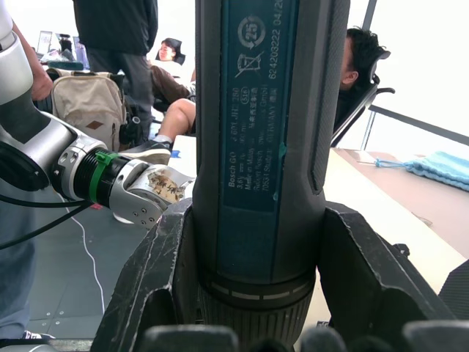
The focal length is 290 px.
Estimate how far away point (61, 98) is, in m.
1.100
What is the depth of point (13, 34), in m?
0.218
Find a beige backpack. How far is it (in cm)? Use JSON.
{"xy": [86, 98], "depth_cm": 114.6}
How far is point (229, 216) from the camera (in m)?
0.073
